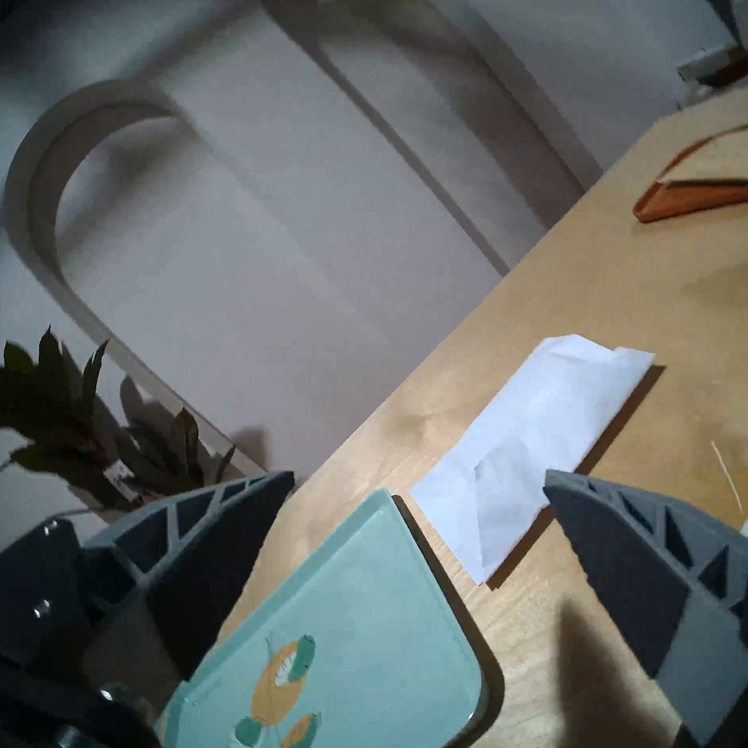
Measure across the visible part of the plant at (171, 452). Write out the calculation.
True size ≈ 24.6 cm
Endpoints: (123, 461), (198, 447)
Apparent size = √((198 − 123)² + (461 − 447)²) = 76 px
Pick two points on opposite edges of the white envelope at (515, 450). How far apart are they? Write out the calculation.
True size ≈ 17.1 cm
Endpoints: (444, 541), (598, 345)
Apparent size = √((598 − 444)² + (541 − 345)²) = 249 px
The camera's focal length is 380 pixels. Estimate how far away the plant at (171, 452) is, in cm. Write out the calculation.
Depth = focal length × true size / apparent size = 380 × 24.6 / 76 = 123.0 cm
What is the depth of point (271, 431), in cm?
159.9
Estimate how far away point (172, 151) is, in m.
1.360
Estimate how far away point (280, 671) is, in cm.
27.3
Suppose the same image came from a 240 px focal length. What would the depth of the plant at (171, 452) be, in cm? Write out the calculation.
Depth = focal length × true size / apparent size = 240 × 24.6 / 76 = 77.7 cm
